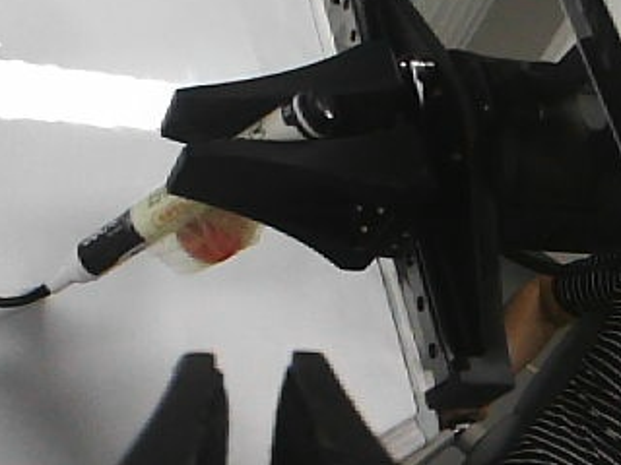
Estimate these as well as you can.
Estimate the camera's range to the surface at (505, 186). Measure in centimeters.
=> about 30.4 centimeters
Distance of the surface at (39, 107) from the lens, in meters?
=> about 0.371 meters
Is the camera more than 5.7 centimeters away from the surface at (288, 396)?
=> yes
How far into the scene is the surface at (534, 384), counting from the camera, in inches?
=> about 54.9 inches
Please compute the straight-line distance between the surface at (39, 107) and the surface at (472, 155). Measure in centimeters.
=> about 17.4 centimeters
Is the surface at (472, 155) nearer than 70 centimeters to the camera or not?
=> yes
